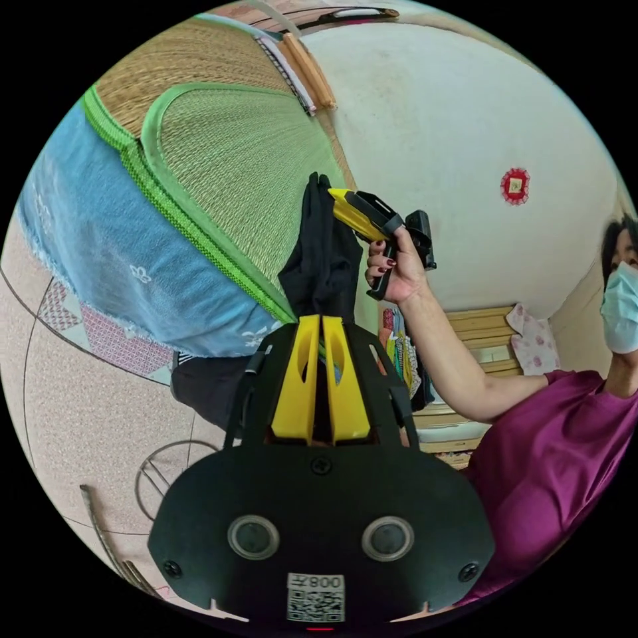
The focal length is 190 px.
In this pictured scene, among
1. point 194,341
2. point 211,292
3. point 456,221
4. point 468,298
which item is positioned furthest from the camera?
point 468,298

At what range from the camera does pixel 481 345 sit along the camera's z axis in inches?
60.91

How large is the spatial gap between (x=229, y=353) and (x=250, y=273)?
21.5 centimetres

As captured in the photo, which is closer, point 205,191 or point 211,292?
point 205,191

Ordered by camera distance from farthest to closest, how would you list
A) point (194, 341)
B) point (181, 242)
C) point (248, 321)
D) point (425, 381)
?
1. point (425, 381)
2. point (194, 341)
3. point (248, 321)
4. point (181, 242)

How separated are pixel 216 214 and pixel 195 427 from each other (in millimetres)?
782

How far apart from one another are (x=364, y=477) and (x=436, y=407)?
79.68 inches

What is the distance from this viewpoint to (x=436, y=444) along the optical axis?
1318 millimetres

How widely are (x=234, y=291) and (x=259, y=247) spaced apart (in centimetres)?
5.4

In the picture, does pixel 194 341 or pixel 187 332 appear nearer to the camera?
pixel 187 332

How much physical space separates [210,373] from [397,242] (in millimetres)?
412

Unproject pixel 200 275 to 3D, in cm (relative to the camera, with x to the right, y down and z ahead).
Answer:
(-10.3, -4.2, 13.7)

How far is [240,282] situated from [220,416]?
0.781 ft

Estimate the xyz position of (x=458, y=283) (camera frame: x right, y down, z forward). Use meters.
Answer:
(1.316, -0.392, 1.483)

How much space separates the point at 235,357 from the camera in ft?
1.120

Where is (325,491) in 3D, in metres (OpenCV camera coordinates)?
(0.001, 0.047, 0.040)

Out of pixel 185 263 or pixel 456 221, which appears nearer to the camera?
pixel 185 263

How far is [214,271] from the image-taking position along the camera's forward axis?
0.456 ft

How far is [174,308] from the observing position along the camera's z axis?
0.154 meters

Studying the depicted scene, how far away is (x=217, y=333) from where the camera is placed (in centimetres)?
21.6

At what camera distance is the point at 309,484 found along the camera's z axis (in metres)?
0.042

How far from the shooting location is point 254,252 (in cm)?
17.0

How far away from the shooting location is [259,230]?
0.180 meters
